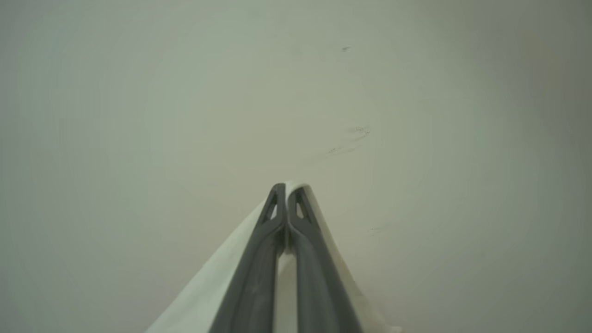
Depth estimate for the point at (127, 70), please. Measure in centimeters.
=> The camera is 33.3 cm from the point at (127, 70).
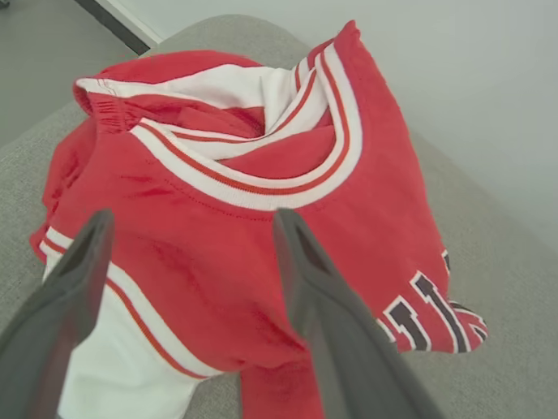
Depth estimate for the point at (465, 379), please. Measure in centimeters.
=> The camera is 31.4 cm from the point at (465, 379).
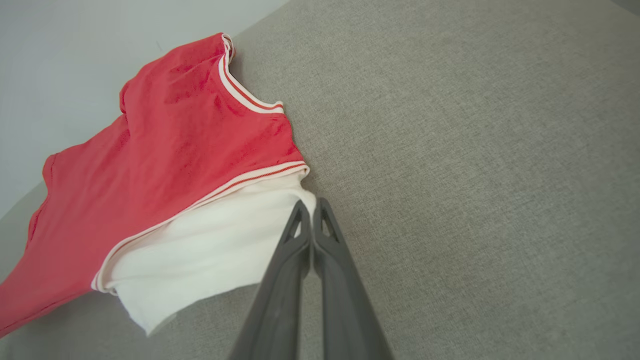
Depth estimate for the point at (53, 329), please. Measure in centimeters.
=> The camera is 24.0 cm from the point at (53, 329).
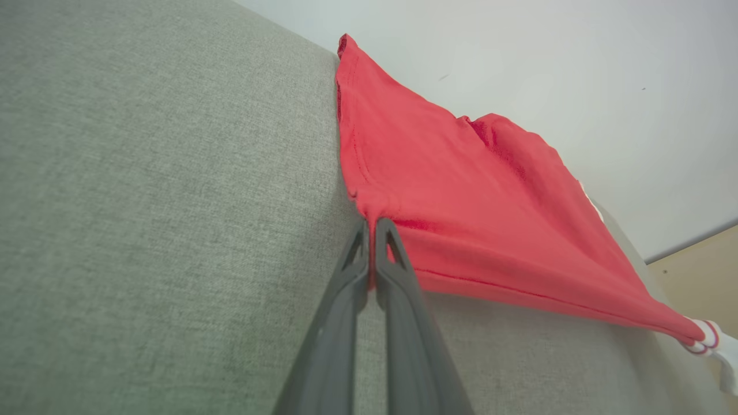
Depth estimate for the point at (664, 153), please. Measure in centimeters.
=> The camera is 68.2 cm from the point at (664, 153).
